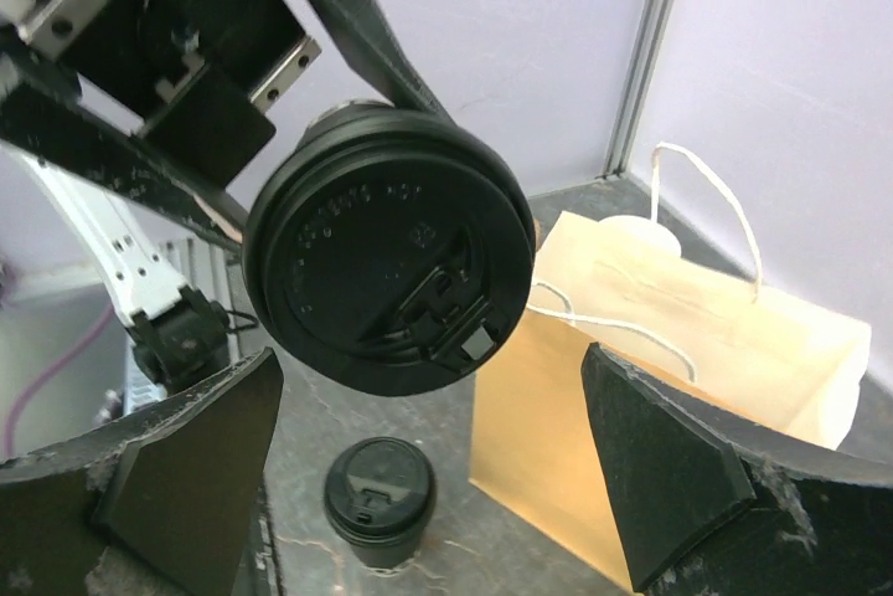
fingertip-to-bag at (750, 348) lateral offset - Right by 228 mm.
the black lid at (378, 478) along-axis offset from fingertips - 74 mm.
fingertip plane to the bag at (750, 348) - 134 mm.
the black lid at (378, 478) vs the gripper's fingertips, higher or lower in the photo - Lower.
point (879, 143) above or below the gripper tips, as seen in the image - Above.
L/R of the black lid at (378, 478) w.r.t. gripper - Left.
